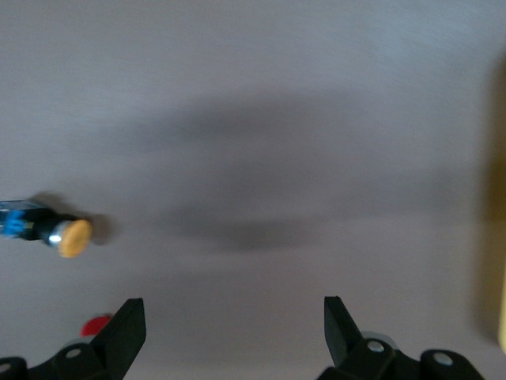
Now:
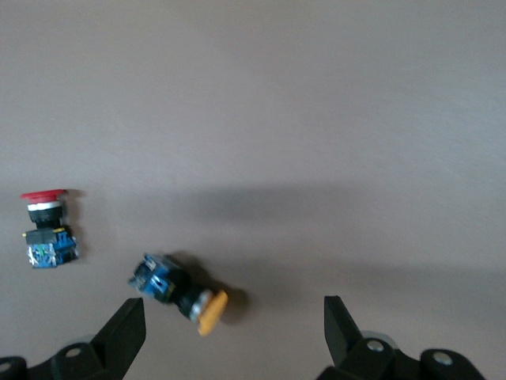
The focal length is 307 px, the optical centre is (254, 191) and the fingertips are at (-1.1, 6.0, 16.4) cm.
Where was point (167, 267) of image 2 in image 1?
[24, 209]
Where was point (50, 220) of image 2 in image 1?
out of view
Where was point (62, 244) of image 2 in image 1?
out of view
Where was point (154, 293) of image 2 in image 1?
[14, 233]
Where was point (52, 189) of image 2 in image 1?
out of view
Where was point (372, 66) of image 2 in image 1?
out of view
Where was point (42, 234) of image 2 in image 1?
out of view
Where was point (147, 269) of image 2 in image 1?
[2, 214]
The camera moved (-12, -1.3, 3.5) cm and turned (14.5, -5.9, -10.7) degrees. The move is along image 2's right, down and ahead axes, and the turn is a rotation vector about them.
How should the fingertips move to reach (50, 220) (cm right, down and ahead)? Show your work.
Match in image 1: out of view, so can't triangulate
Depth by eye ≈ 30.6 cm
Right of the camera ≈ -20.6 cm
Down from the camera ≈ 2.9 cm
From the fingertips = (right, down, depth) - fingertips = (-20.6, 2.9, 30.6) - (-1.1, 6.0, 16.4) = (-19.5, -3.1, 14.2) cm
If I closed now, would that point be between the fingertips? no
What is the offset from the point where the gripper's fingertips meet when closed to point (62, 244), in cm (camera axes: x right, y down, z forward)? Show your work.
Match in image 1: out of view, so can't triangulate
Depth by eye ≈ 31.0 cm
Right of the camera ≈ -19.6 cm
Down from the camera ≈ 5.4 cm
From the fingertips = (right, down, depth) - fingertips = (-19.6, 5.4, 31.0) - (-1.1, 6.0, 16.4) = (-18.5, -0.6, 14.6) cm
If I closed now, would that point be between the fingertips? no
